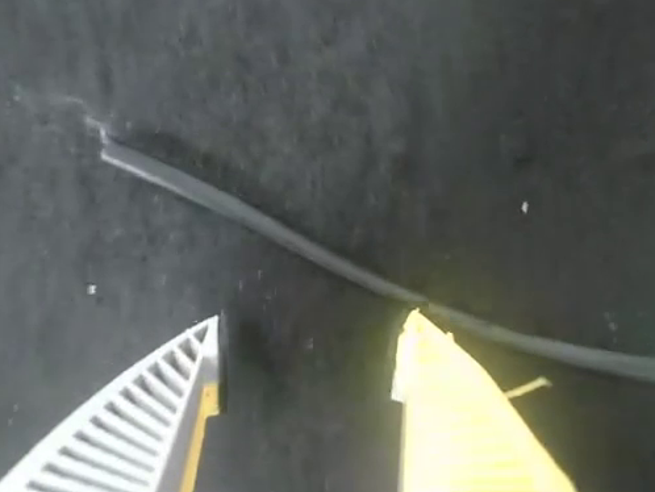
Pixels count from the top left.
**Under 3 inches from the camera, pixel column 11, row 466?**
no

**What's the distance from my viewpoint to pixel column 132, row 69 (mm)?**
123 millimetres

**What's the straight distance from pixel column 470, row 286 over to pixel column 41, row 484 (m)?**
0.09 metres

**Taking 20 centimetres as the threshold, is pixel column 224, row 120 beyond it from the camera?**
no

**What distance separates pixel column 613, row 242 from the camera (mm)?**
132 millimetres

